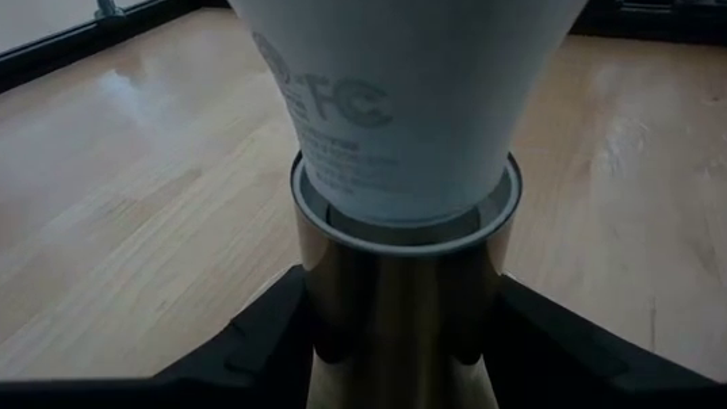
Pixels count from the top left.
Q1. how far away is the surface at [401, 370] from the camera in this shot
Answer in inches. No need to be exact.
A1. about 3 inches

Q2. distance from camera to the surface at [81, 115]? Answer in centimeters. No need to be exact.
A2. about 27 centimeters

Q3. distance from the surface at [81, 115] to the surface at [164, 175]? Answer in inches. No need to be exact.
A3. about 4 inches

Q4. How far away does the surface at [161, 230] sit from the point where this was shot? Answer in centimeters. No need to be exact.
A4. about 18 centimeters

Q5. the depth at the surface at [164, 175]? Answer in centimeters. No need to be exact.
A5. about 21 centimeters

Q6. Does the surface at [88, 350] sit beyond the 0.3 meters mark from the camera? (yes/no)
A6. no

